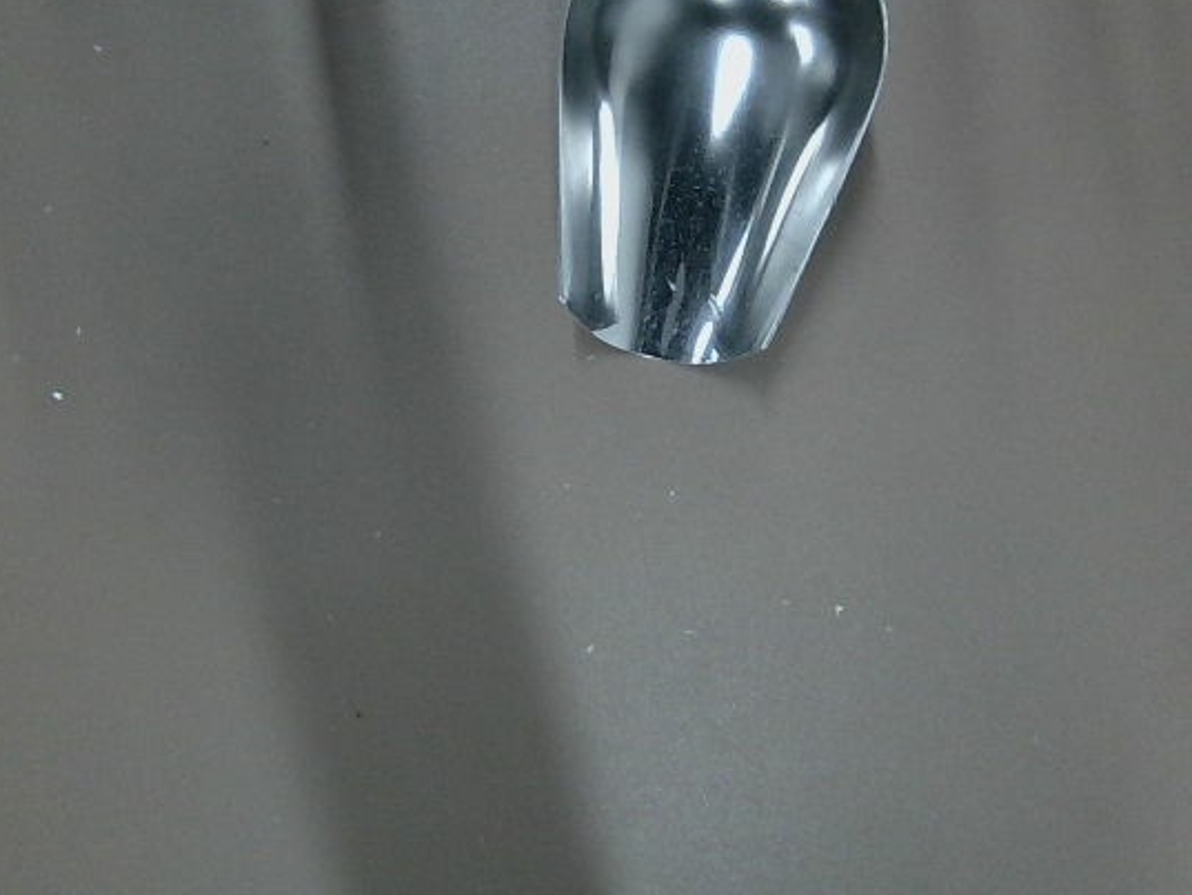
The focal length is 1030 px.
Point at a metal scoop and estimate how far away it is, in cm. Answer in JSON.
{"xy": [713, 141], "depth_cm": 31.7}
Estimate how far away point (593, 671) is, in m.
0.350
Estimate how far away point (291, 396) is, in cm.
34.8
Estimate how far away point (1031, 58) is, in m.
0.338
